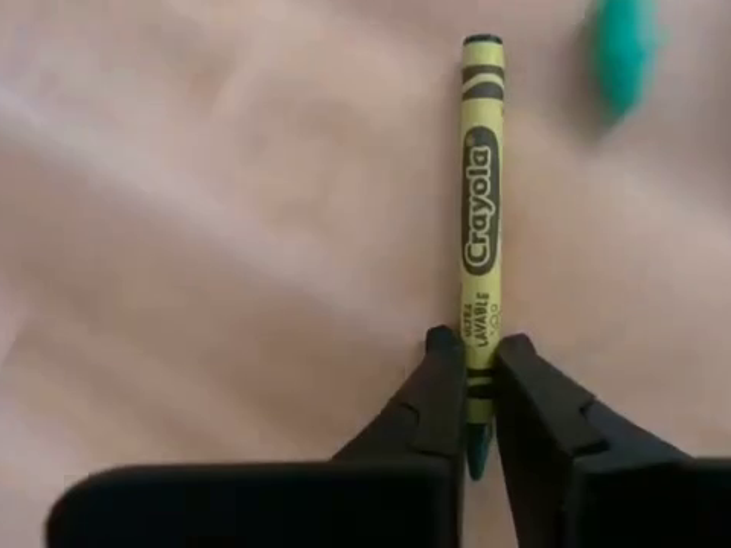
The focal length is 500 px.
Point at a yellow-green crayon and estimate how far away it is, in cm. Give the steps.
Location: (478, 229)
Opposite edges: (476, 478), (483, 35)
Apparent size = √((483 − 476)² + (478 − 35)²) = 443 px
Actual size ≈ 8.7 cm
Depth = focal length × actual size / apparent size = 500 × 8.7 / 443 = 9.8 cm
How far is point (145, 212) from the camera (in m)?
0.10
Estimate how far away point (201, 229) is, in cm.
10.2
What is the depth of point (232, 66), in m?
0.10
